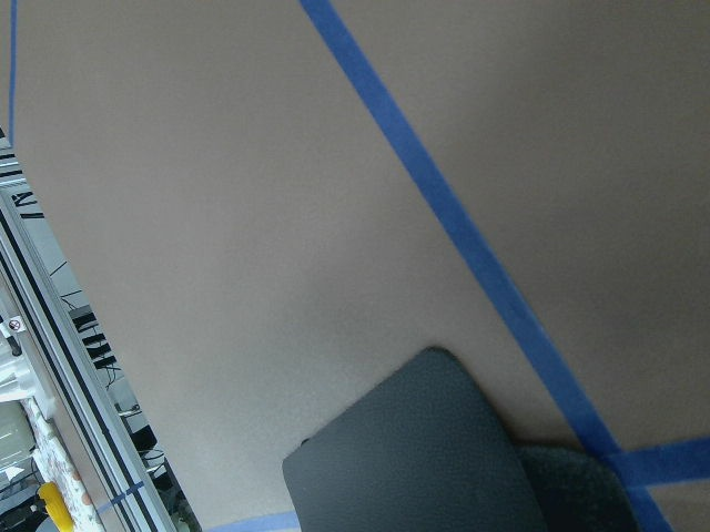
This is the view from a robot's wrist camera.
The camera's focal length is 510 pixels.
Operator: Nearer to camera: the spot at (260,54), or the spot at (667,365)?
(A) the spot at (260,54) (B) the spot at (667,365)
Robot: B
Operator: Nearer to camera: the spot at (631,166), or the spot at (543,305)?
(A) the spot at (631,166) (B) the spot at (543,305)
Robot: A
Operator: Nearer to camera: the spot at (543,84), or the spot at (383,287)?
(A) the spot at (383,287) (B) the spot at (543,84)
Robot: B
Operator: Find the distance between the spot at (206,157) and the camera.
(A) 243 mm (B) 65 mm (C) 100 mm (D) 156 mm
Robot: A
